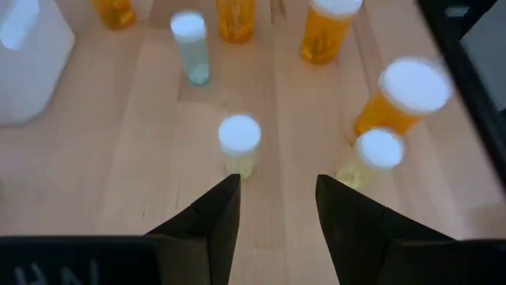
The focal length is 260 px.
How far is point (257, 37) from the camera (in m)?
0.28
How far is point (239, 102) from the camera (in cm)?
24.3
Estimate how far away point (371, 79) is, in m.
0.26
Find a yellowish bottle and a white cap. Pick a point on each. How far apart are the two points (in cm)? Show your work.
Yellowish bottle: pixel (378, 157), depth ~ 15.8 cm
White cap: pixel (239, 133), depth ~ 15.9 cm
Difference across the image ~ 8.7 cm
Depth difference = 15.9 - 15.8 = 0.1 cm
Total distance = sqrt(difference across the image**2 + depth difference**2) = sqrt(8.7**2 + 0.1**2) = 8.7 cm
